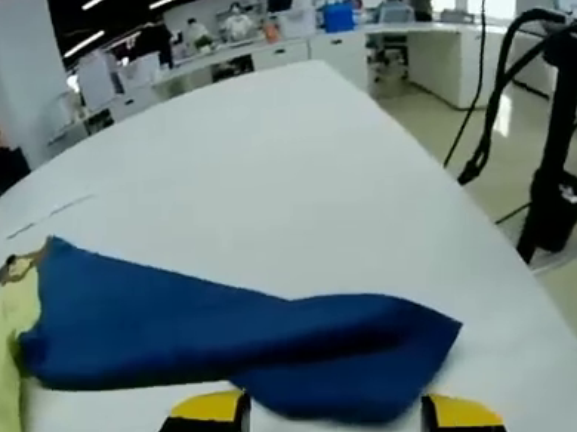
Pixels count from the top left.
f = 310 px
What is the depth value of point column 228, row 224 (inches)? 10.1 inches from the camera.
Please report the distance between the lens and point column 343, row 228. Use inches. Looks like 8.6 inches.
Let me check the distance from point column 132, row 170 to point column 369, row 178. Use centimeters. Roughly 36.9 centimeters.
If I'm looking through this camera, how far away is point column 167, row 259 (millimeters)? I'd estimate 239 millimeters.
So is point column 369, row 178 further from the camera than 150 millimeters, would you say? yes
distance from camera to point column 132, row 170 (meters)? Around 0.449 meters.
